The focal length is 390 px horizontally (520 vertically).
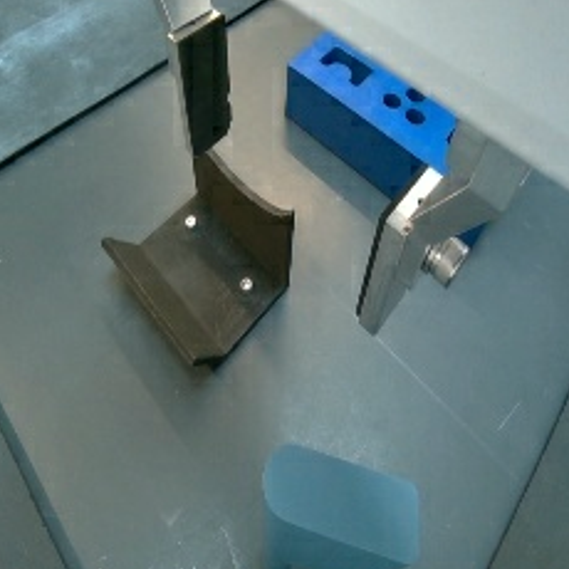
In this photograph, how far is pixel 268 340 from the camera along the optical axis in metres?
0.324

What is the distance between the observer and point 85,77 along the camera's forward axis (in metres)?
0.430

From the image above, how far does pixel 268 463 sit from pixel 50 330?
265 mm

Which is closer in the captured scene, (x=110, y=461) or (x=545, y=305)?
(x=110, y=461)

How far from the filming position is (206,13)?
0.132m

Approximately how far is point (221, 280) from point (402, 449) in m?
0.178

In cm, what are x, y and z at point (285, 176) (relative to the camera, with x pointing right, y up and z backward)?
(0.1, 8.5, -40.7)

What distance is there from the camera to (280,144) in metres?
0.428

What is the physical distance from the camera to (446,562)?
26.0 cm

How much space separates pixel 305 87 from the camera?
0.409m

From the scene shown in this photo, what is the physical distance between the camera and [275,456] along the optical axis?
0.136 m

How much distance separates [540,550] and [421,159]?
9.33 inches

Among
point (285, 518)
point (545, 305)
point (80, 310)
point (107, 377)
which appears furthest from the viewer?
point (545, 305)

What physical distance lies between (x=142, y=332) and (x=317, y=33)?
0.390 m

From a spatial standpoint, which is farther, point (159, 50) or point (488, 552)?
point (159, 50)

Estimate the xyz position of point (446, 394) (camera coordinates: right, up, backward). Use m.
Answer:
(0.128, -0.066, -0.312)

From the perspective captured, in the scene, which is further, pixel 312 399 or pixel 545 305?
pixel 545 305

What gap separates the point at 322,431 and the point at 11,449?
23.2 cm

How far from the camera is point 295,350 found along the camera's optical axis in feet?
1.054

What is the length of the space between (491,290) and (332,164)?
180mm

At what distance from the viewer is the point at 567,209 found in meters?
0.406

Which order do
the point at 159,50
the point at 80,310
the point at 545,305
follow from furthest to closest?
the point at 159,50
the point at 545,305
the point at 80,310

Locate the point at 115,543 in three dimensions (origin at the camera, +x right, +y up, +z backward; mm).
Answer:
(-114, -131, -252)
